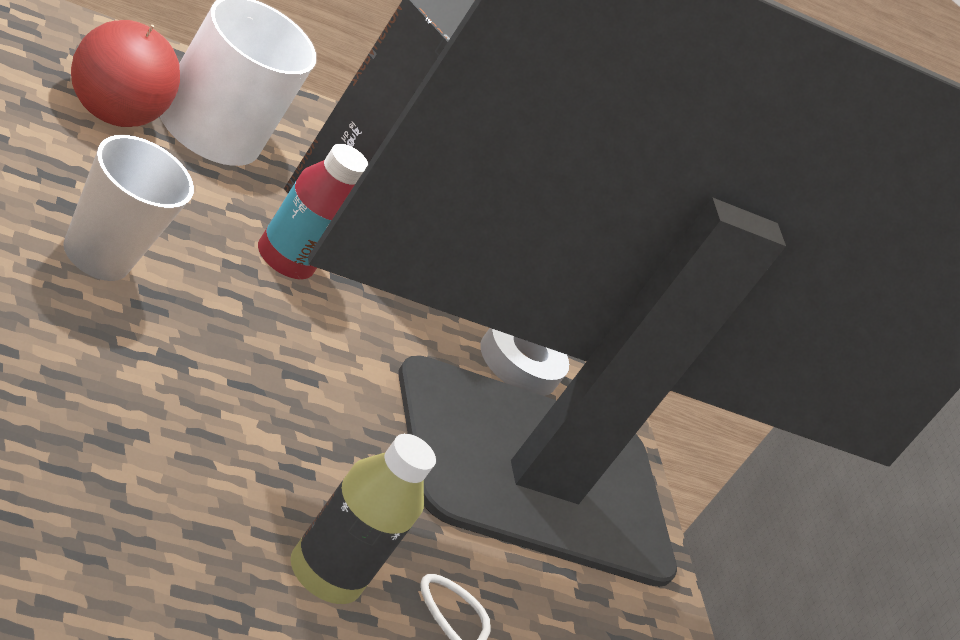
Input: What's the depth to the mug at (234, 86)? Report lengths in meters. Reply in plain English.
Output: Along the camera's viewing axis, the mug at (234, 86) is 1.75 m out.
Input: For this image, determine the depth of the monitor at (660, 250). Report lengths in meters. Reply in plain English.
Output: The z-distance from the camera to the monitor at (660, 250) is 1.58 m.
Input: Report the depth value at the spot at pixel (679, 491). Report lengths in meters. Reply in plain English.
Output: From the look of it, the spot at pixel (679, 491) is 2.98 m from the camera.
